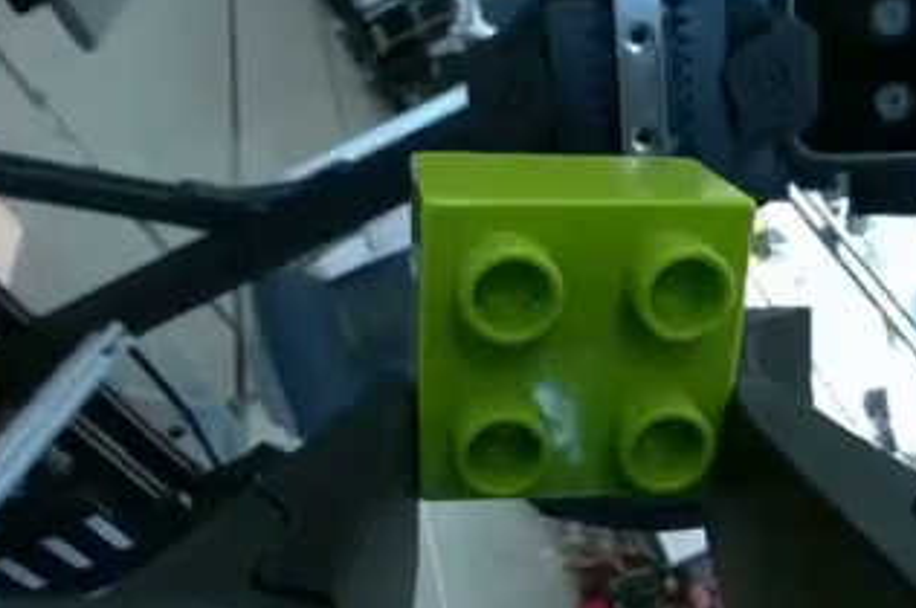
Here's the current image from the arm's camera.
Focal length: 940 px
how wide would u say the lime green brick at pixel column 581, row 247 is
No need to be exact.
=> Somewhere near 3 cm.
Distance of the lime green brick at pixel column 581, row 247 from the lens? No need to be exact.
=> It's 9 cm away.
